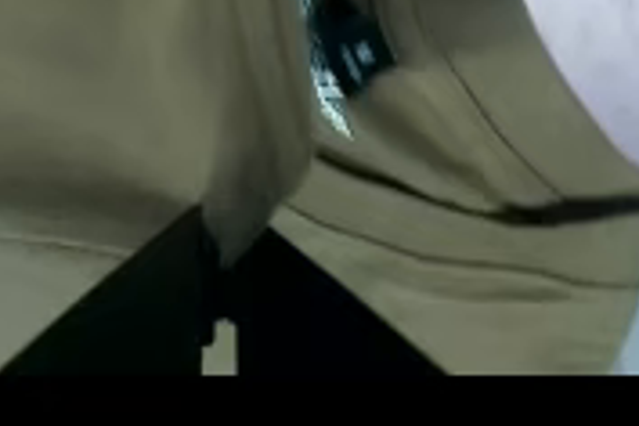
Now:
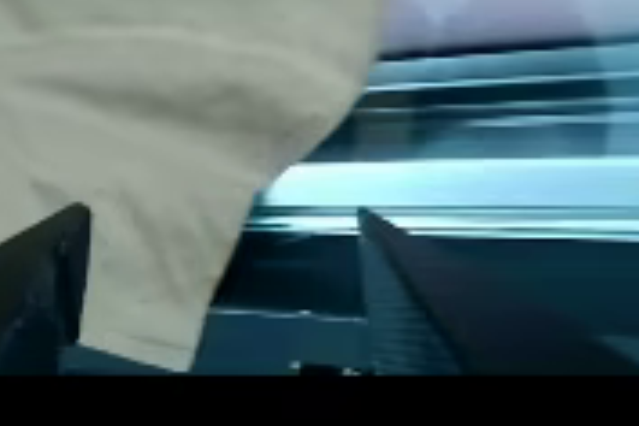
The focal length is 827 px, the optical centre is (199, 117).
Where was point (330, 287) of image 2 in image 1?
out of view
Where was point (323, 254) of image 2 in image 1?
out of view
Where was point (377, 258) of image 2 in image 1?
on the gripper
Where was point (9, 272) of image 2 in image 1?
on the gripper
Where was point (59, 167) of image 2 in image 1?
out of view
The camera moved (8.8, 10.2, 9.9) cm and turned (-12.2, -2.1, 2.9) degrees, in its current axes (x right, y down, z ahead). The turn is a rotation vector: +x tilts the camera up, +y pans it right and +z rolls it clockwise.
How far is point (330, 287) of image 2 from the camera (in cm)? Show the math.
Match in image 1: out of view, so can't triangulate
Depth by eye ≈ 31.8 cm
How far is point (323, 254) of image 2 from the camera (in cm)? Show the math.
Match in image 1: out of view, so can't triangulate
Depth by eye ≈ 32.5 cm
